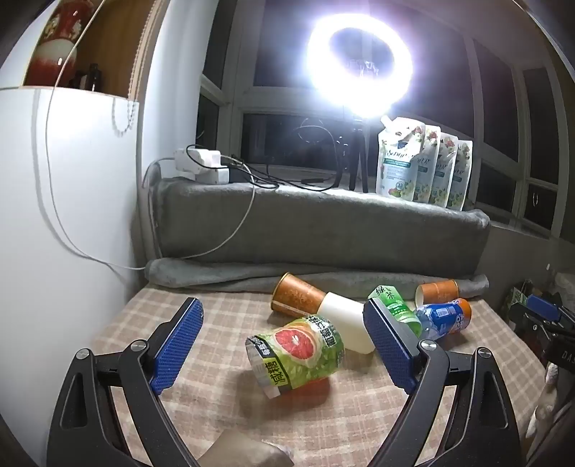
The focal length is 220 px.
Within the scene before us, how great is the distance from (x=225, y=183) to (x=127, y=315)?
318mm

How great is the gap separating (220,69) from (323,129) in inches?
25.02

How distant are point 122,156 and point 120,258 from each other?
0.207 meters

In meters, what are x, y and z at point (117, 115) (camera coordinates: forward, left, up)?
(0.281, 0.315, 0.236)

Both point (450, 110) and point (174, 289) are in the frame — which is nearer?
point (174, 289)

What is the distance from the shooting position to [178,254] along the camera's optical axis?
1.462 feet

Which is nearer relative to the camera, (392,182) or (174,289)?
(174,289)

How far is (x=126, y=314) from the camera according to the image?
0.987ft

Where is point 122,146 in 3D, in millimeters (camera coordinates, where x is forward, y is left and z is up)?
(324, 320, 185)

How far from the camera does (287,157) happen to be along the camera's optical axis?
3.762 ft

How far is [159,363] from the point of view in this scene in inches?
2.44

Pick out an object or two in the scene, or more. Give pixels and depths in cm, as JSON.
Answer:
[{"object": "grapefruit cup", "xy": [297, 350], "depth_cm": 20.7}, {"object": "white bottle", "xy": [347, 323], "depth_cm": 27.5}]

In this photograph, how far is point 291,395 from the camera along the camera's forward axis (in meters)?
0.218

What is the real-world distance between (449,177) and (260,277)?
0.562 m

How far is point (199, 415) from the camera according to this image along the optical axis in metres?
0.172

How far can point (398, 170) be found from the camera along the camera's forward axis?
0.482 meters

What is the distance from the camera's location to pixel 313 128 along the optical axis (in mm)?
1075

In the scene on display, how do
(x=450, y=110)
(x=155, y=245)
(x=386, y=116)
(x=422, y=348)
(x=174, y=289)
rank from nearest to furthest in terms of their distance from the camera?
1. (x=422, y=348)
2. (x=174, y=289)
3. (x=155, y=245)
4. (x=386, y=116)
5. (x=450, y=110)
